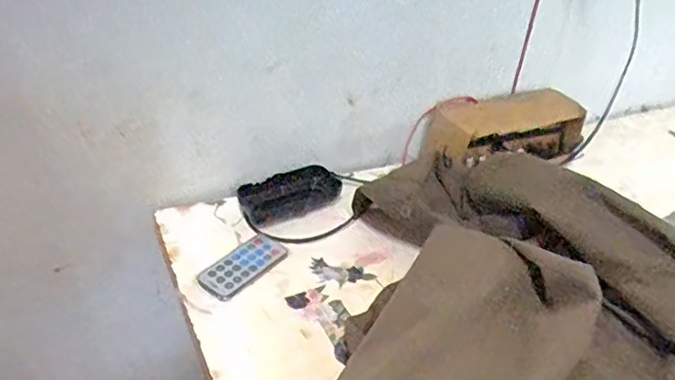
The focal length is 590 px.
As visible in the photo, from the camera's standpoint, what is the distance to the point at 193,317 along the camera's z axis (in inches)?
19.12

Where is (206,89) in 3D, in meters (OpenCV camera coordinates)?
(-0.115, -0.088, 0.518)

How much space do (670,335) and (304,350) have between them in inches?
11.18

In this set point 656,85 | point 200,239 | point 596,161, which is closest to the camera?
point 200,239

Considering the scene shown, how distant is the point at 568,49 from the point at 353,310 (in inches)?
17.06

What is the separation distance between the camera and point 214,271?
1.693ft

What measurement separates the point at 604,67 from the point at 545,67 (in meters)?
0.081

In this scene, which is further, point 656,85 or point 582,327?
point 656,85

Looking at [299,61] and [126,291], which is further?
[126,291]

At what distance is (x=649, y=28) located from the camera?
0.769m

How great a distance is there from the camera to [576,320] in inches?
14.22

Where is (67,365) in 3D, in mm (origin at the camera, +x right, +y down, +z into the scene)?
(-311, 202, 678)

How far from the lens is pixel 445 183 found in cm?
57.1

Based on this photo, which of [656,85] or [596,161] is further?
[656,85]

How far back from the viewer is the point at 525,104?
2.191 ft

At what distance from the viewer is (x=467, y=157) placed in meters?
0.652

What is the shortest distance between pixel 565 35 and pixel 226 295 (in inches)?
19.59

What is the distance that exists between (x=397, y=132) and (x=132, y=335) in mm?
402

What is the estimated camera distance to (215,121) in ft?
1.830

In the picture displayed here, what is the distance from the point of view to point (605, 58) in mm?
727

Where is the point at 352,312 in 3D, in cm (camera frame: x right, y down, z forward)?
(1.3, 10.5, 50.4)

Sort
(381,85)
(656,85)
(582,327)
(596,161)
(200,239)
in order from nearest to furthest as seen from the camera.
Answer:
(582,327)
(200,239)
(381,85)
(596,161)
(656,85)

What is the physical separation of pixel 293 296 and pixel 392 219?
0.398 feet
